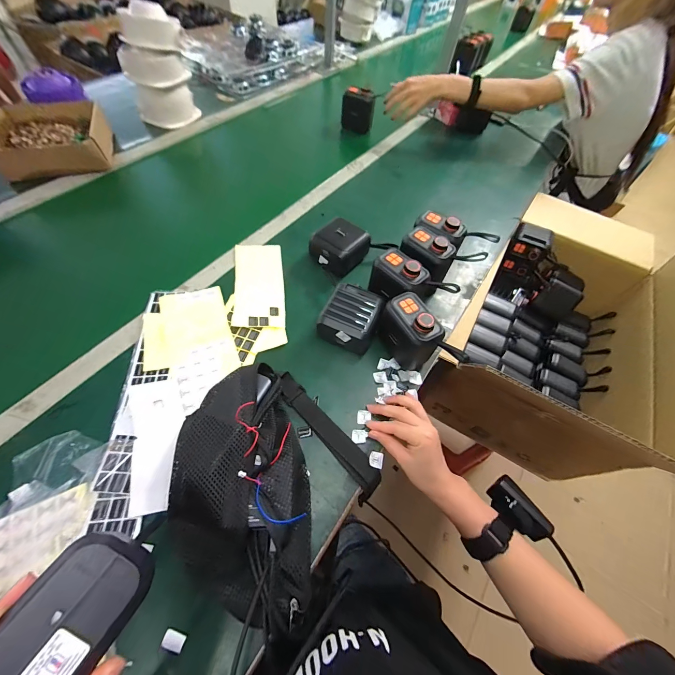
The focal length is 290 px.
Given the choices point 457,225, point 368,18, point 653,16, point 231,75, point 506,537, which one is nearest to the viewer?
point 506,537

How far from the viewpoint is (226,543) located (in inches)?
12.61

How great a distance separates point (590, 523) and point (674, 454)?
0.87 m

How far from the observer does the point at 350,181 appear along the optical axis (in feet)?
2.35

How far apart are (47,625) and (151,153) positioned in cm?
92.2

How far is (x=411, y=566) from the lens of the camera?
0.96 m

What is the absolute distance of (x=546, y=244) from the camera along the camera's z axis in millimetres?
695

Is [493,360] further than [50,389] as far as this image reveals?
Yes

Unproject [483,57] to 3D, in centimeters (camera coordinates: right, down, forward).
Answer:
(60.0, -114.8, 120.3)

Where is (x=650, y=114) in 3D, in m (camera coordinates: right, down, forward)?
(0.887, -0.631, 0.830)

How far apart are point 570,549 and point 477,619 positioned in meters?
0.52

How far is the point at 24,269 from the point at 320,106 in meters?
1.13

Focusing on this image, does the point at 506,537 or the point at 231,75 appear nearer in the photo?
the point at 506,537

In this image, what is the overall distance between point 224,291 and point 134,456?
10.99 inches

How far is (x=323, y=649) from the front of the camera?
0.870 ft

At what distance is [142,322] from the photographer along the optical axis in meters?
0.46

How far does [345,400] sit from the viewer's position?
0.43 metres

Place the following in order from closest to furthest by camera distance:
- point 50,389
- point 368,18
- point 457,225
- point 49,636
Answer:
point 49,636
point 50,389
point 457,225
point 368,18

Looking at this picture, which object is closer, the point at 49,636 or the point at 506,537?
the point at 49,636

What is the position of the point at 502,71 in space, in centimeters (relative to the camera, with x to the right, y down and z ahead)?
(72.1, -116.1, 127.9)

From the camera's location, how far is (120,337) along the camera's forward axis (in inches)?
17.95

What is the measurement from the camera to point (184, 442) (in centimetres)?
34.5

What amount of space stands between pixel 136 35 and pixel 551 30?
6.313ft
